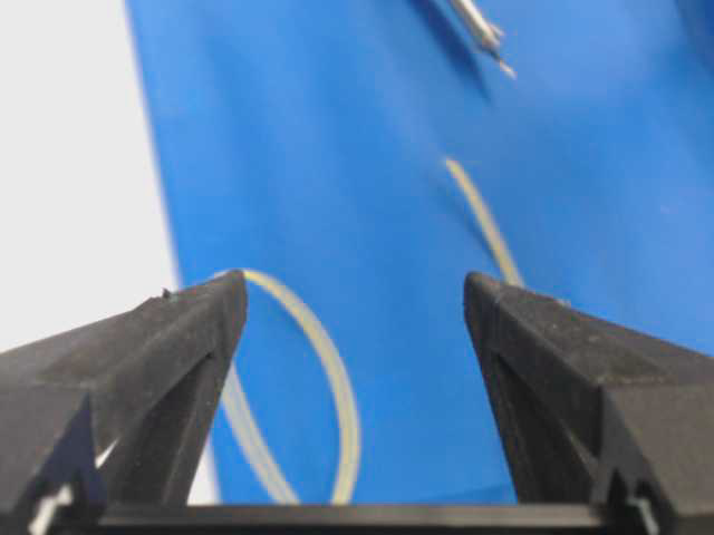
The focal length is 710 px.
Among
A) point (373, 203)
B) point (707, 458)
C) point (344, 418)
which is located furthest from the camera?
point (373, 203)

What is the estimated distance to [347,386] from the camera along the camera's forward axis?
0.299 meters

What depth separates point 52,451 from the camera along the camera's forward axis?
68mm

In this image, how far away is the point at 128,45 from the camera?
1.129ft

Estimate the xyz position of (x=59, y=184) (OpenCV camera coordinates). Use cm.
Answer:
(-12.7, -3.5, 31.7)

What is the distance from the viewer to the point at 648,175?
33.7 cm

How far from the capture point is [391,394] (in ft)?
0.979

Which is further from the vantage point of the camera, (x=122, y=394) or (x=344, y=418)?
(x=344, y=418)

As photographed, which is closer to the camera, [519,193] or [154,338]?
[154,338]

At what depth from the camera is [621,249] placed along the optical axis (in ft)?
1.062

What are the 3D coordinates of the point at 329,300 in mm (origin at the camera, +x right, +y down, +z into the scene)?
(-6, 17, 312)

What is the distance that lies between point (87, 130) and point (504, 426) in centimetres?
26.0

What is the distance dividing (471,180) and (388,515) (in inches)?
10.83

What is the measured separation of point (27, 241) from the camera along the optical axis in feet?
1.009

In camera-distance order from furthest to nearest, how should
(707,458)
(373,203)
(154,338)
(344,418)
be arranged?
(373,203) → (344,418) → (154,338) → (707,458)

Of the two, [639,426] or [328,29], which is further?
[328,29]

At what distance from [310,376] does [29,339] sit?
118 millimetres

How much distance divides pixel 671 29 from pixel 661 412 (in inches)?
13.63

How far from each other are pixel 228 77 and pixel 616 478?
30.5 cm

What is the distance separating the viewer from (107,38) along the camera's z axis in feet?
1.126

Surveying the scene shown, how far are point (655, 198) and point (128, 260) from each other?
24.3cm

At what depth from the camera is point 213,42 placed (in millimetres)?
351

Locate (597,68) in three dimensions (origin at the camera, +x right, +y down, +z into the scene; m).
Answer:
(0.126, -0.097, 0.353)
